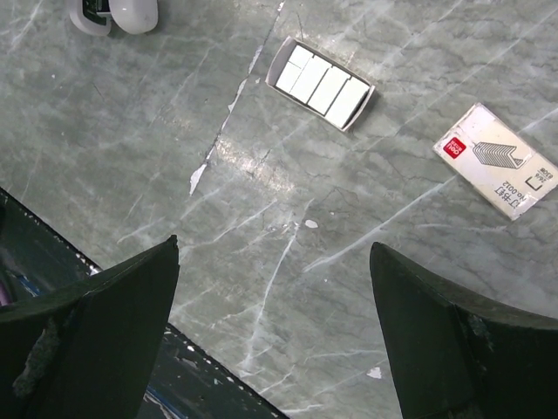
Question: I'd like the distance from the camera to point 106,278. Report lengths in mm. Leave out the unit.
Answer: 99

Question: How far does point 170,188 lie from the point of view of this shot (mm)? Leave out the unit.
Answer: 251

Question: Do you think point 132,36 or point 425,122 is closer to the camera?
Answer: point 425,122

Question: From where this photo was taken, how far away is point 180,35 (mm)? Leave out the unit.
Answer: 229

Question: camera to point 506,71 distance pls
Report lengths in mm. Leave out the unit.
Answer: 176

